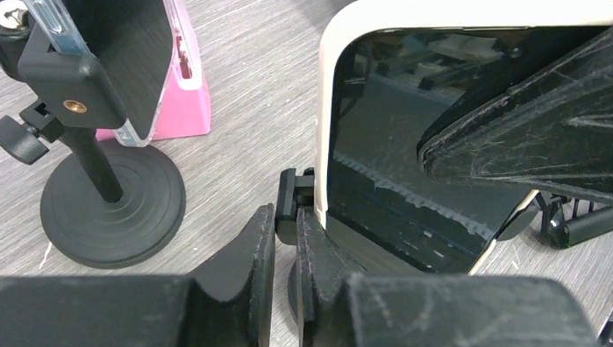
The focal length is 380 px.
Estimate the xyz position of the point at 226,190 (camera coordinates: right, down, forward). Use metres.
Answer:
(-0.073, 0.016, 0.345)

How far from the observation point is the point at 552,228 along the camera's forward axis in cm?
38.3

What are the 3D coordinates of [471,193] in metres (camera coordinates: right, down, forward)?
(0.058, 0.007, 0.136)

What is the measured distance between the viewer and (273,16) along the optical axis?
0.45 meters

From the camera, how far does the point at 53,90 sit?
123 millimetres

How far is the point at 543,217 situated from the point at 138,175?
1.264 ft

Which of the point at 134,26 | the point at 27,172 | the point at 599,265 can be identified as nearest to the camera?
the point at 134,26

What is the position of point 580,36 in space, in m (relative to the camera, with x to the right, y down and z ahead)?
(0.059, -0.030, 0.084)

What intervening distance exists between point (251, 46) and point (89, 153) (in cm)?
24.4

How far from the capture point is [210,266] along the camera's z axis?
88 millimetres

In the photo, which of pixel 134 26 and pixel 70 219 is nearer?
pixel 134 26

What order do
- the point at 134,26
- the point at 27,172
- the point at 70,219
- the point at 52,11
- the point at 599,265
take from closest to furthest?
the point at 52,11, the point at 134,26, the point at 70,219, the point at 27,172, the point at 599,265

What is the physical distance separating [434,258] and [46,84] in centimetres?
16.0

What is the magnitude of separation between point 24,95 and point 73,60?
28.8 centimetres

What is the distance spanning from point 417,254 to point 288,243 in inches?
2.24

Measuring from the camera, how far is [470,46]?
8.8 centimetres

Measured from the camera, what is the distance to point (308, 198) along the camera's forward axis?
14.1cm

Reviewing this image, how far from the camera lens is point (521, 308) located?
0.109ft

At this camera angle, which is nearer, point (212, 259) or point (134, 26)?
point (212, 259)

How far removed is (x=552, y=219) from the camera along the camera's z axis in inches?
14.90

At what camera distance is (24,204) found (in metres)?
0.30

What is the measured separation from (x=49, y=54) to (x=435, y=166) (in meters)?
0.13
